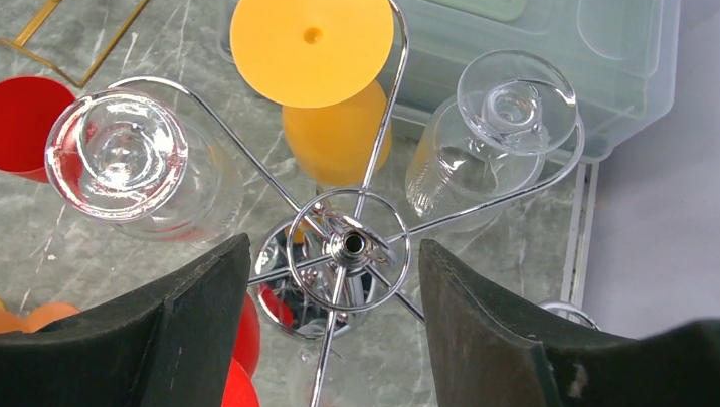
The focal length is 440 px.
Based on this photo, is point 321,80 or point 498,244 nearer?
point 321,80

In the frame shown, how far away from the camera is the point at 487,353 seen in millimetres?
74

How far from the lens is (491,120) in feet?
0.679

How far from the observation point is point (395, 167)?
550 mm

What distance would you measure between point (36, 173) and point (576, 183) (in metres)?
0.599

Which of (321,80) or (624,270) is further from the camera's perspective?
(624,270)

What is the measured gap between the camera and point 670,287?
1.527 feet

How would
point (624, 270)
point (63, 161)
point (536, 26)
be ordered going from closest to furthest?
point (63, 161) → point (536, 26) → point (624, 270)

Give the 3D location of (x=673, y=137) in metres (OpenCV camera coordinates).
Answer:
(0.367, -0.078, 0.514)

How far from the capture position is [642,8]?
391mm

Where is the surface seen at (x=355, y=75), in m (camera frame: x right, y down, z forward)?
(-0.002, -0.058, 0.195)

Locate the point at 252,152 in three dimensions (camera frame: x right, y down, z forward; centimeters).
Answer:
(-13.1, -6.3, 52.7)

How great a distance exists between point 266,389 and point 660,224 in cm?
48.0

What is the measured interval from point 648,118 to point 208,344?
0.419 meters

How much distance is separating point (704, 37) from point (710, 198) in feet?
0.658

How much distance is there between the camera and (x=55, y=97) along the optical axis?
36.1 cm

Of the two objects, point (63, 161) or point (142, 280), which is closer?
point (63, 161)

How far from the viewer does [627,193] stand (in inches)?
22.30

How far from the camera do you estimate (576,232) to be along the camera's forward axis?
572 mm

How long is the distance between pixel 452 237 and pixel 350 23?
0.383 m

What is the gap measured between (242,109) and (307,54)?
366mm

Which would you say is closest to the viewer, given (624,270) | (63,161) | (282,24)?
(63,161)

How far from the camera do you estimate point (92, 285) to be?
47.5 centimetres
